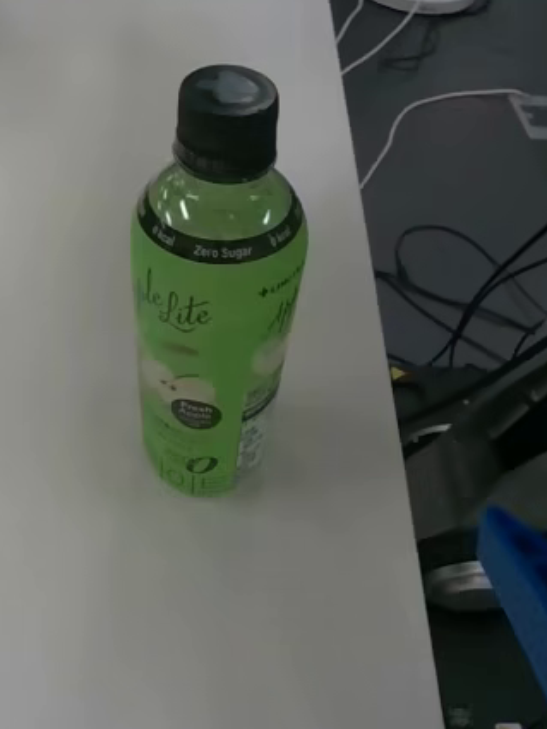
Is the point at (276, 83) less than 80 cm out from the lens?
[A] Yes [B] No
[A] Yes
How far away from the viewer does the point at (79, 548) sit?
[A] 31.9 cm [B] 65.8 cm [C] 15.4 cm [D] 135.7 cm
[A] 31.9 cm
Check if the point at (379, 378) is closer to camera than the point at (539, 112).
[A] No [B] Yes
[B] Yes
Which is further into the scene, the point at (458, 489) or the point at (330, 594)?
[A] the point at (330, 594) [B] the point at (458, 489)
[B] the point at (458, 489)
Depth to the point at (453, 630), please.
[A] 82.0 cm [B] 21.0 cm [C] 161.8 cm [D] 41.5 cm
[A] 82.0 cm
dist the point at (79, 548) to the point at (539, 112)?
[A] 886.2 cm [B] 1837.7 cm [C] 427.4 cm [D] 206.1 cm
[D] 206.1 cm
